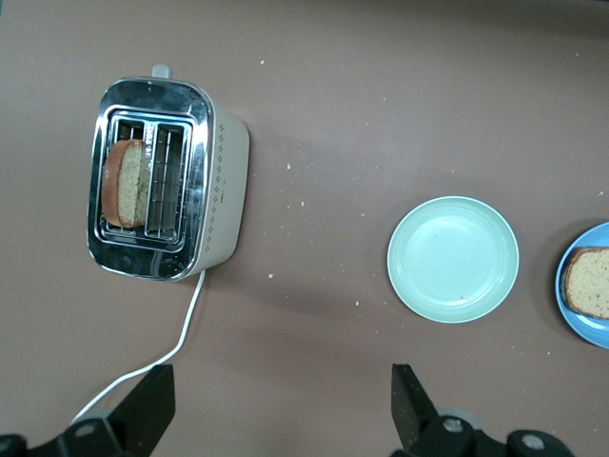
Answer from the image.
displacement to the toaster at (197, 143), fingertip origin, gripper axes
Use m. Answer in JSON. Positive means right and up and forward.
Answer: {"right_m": -0.122, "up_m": 0.144, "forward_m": 0.291}
